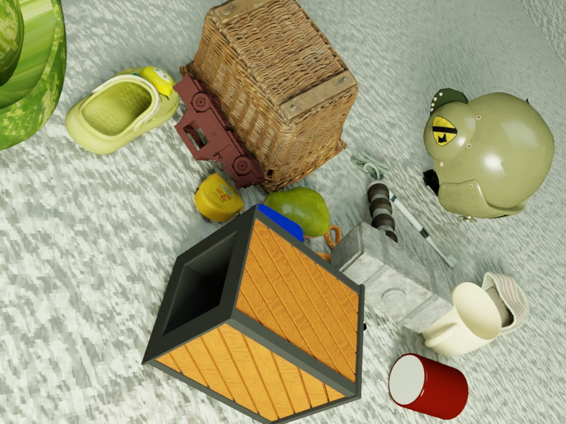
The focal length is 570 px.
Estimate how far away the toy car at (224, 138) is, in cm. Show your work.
Edge pixels: (175, 84), (245, 187)
Physical size across the line of sight ≈ 17.1 cm
Size in the image = √((245 − 175)² + (187 − 84)²) = 125 px
Distance from the camera = focal length × physical size / size in the image = 570 × 17.1 / 125 = 78.0 cm
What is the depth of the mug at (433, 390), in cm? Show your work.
Edge pixels: (389, 373), (467, 399)
Physical size across the line of sight ≈ 11.7 cm
Size in the image = √((467 − 389)² + (399 − 373)²) = 82 px
Distance from the camera = focal length × physical size / size in the image = 570 × 11.7 / 82 = 81.3 cm
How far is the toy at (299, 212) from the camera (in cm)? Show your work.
Edge pixels: (271, 192), (323, 235)
Physical size across the line of sight ≈ 9.8 cm
Size in the image = √((323 − 271)² + (235 − 192)²) = 67 px
Distance from the camera = focal length × physical size / size in the image = 570 × 9.8 / 67 = 83.4 cm
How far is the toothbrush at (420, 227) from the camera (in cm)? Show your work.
Edge pixels: (389, 196), (454, 265)
Physical size across the line of sight ≈ 17.6 cm
Size in the image = √((454 − 389)² + (265 − 196)²) = 95 px
Distance from the camera = focal length × physical size / size in the image = 570 × 17.6 / 95 = 105.6 cm
